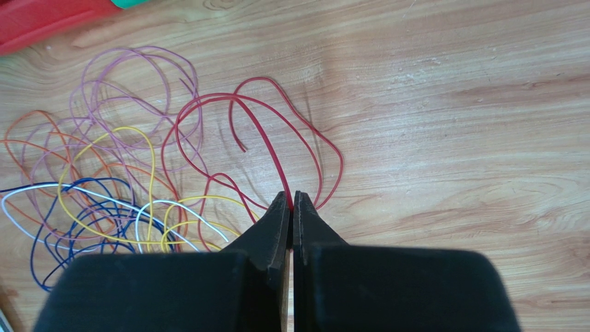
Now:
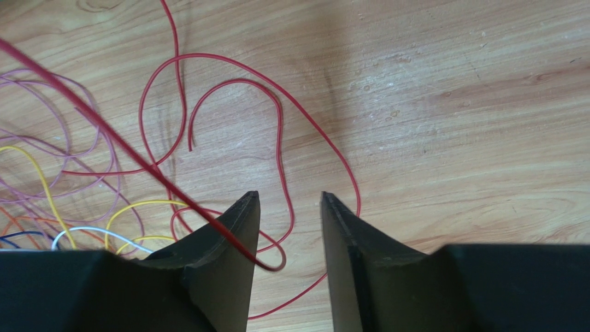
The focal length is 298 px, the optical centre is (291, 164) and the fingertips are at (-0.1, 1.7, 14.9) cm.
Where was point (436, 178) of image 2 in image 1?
[452, 158]
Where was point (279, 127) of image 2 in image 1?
[336, 106]
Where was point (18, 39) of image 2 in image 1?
[153, 25]
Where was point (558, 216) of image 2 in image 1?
[549, 199]
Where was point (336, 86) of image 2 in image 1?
[383, 79]
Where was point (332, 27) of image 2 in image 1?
[385, 35]
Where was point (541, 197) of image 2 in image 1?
[535, 181]
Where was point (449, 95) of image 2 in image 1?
[467, 93]
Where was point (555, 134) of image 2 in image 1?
[546, 129]
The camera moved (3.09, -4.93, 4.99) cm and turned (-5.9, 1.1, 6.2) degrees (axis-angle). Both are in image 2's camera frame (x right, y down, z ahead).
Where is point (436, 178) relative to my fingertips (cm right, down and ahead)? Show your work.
In image 1: (452, 158)
Lens distortion: small
Without the rotation = (452, 158) rotated by (5.9, -1.1, -6.2) degrees = (443, 110)
Shift in y = 110 - 178 = -68 px
Pixels from centre = 110 - 164 = -54 px
Depth = (focal length * move down - pixels from centre * move ahead) / shift = (298 * (-4.93) - (-54) * 4.99) / (-68) = (-1469.14 - (-269.46)) / (-68) = -1199.68 / (-68) = 17.6 cm
Right of the camera = (x - centre x) * depth / focal length = (436 - 291) * 17.6 / 298 = 8.6 cm
Down from the camera = (y - centre y) * depth / focal length = (178 - 164) * 17.6 / 298 = 0.8 cm
Offset = (right, down, depth) - fingertips = (8.6, 0.8, 17.6) - (-0.1, 1.7, 14.9) = (8.7, -0.9, 2.7) cm
Between the fingers? no
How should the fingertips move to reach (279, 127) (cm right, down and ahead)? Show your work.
In image 1: (336, 106)
Lens distortion: small
Without the rotation = (336, 106) rotated by (5.9, -1.1, -6.2) degrees = (323, 69)
Shift in y = 69 - 127 = -58 px
Pixels from centre = 69 - 164 = -95 px
Depth = (focal length * move down - pixels from centre * move ahead) / shift = (298 * (-4.93) - (-95) * 4.99) / (-58) = (-1469.14 - (-474.05)) / (-58) = -995.09 / (-58) = 17.2 cm
Right of the camera = (x - centre x) * depth / focal length = (279 - 291) * 17.2 / 298 = -0.7 cm
Down from the camera = (y - centre y) * depth / focal length = (127 - 164) * 17.2 / 298 = -2.1 cm
Offset = (right, down, depth) - fingertips = (-0.7, -2.1, 17.2) - (-0.1, 1.7, 14.9) = (-0.6, -3.8, 2.3) cm
Between the fingers? no
